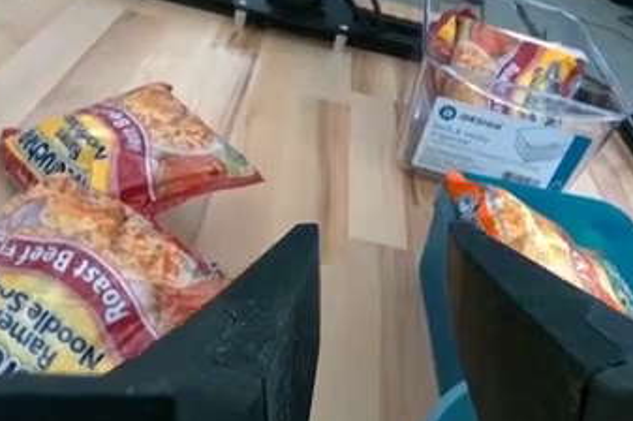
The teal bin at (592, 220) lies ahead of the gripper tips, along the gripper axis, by 244 mm.
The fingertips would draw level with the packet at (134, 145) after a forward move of 211 mm.
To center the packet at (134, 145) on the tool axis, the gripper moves 119 mm to the left and 62 mm down.
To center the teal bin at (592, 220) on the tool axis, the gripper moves 152 mm to the right and 126 mm down.
